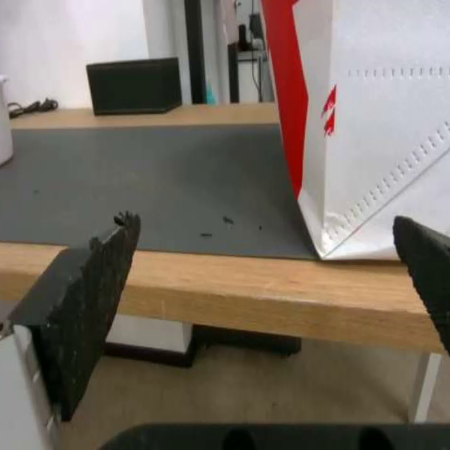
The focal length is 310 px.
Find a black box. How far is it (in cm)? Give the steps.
Location: (145, 85)
Endpoints: (90, 90), (180, 84)
Size in the image = √((180 − 90)² + (90 − 84)²) = 90 px
Actual size ≈ 23.0 cm
Depth = focal length × actual size ÷ size in the image = 310 × 23.0 ÷ 90 = 79.2 cm
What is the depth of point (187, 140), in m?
0.549
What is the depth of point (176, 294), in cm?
24.6
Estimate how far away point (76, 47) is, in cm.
89.2
